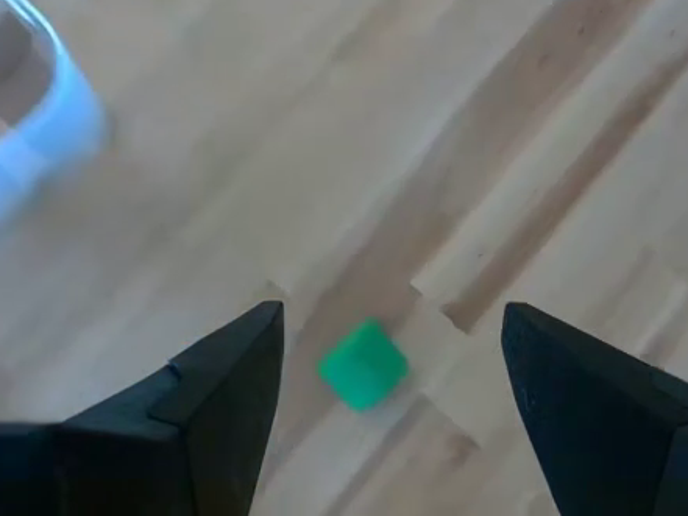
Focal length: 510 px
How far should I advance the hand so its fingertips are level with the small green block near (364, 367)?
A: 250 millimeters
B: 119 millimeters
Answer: B: 119 millimeters
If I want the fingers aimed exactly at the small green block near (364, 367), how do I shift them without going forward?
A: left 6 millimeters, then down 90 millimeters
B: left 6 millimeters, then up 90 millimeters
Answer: A: left 6 millimeters, then down 90 millimeters
